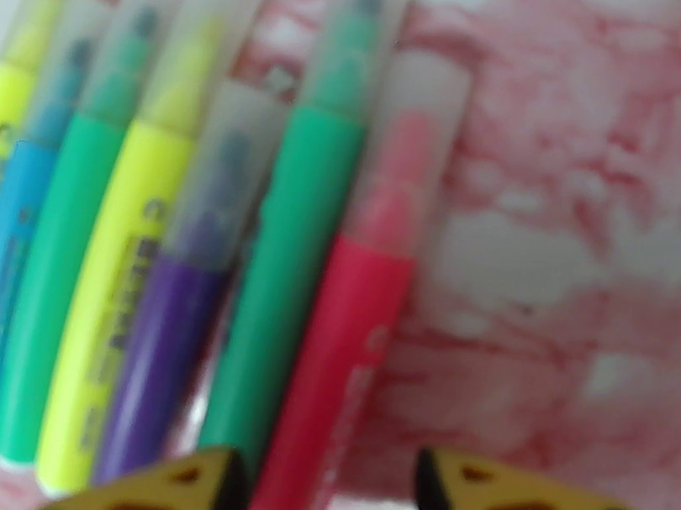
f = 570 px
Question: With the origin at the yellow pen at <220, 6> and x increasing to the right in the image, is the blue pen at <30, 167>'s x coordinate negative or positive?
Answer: negative

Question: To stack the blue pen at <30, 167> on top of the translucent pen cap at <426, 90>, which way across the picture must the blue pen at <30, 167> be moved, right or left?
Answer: right

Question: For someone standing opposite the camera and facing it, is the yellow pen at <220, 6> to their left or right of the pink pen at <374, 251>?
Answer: right

